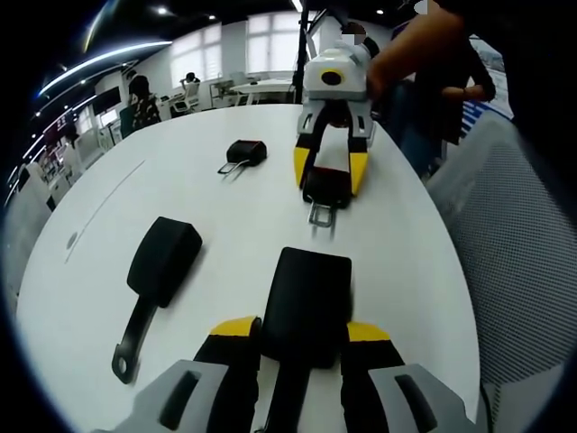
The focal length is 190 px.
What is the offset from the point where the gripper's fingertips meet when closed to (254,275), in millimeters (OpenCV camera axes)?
(-39, -24, 32)

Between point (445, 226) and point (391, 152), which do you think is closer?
point (445, 226)

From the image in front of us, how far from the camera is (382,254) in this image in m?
0.163

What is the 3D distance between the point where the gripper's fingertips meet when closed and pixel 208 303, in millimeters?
74

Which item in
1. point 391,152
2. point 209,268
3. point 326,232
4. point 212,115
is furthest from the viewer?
point 212,115

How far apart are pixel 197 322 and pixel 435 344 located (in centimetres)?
18.6

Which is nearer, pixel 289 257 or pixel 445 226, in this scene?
pixel 289 257

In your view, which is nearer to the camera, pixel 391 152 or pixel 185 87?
pixel 391 152

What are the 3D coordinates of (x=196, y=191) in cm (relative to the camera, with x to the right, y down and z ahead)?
(-13.6, -5.4, 22.2)

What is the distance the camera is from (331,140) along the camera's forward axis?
0.334 metres

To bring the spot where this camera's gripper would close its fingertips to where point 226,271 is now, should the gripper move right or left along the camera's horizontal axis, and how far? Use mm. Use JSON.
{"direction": "left", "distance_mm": 64}

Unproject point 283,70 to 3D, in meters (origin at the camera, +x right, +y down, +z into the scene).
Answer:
(-0.296, -3.066, 2.648)

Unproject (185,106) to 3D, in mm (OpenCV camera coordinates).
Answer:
(-2088, -2305, 2470)

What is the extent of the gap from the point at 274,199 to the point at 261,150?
0.104 m

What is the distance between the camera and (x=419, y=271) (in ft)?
0.492

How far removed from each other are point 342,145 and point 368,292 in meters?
0.277

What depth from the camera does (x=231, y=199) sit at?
0.209 m

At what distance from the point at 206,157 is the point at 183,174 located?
0.057m

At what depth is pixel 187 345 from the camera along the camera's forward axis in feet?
0.342

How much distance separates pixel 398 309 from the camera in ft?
0.418

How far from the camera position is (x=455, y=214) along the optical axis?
0.194 metres

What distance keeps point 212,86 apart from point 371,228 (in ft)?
14.843

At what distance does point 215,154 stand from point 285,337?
0.313m

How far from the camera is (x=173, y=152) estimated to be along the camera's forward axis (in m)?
0.320

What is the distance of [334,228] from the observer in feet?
0.599

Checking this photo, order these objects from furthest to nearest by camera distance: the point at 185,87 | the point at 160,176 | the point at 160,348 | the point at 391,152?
the point at 185,87
the point at 391,152
the point at 160,176
the point at 160,348

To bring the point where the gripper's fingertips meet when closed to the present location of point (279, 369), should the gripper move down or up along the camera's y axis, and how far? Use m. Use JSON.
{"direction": "down", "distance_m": 0.028}
